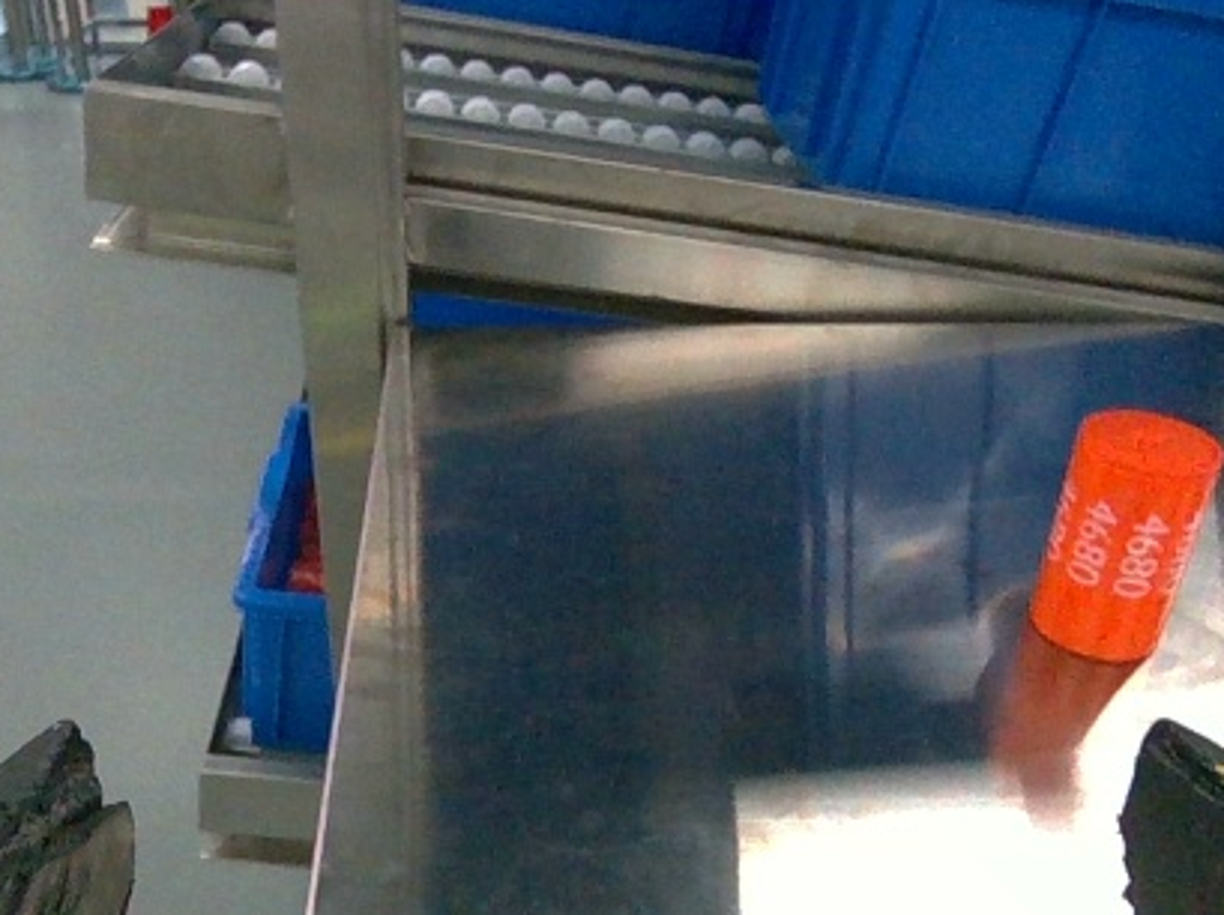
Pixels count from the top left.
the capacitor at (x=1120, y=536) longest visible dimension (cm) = 10
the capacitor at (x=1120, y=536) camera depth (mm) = 427
